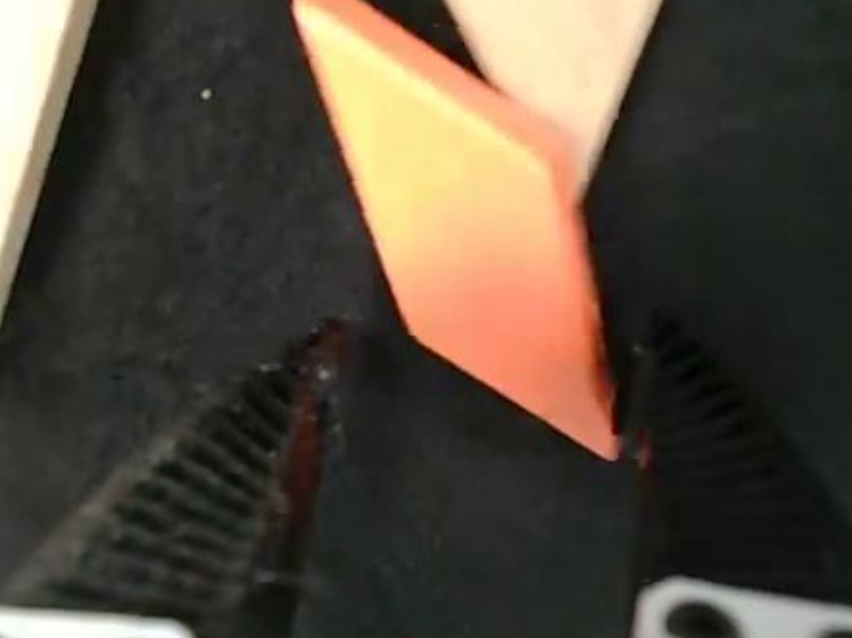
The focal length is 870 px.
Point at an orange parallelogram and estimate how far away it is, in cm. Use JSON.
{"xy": [461, 174], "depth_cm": 11.4}
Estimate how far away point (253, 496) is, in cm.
9.4
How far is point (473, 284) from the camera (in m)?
0.124
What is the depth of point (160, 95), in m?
0.120
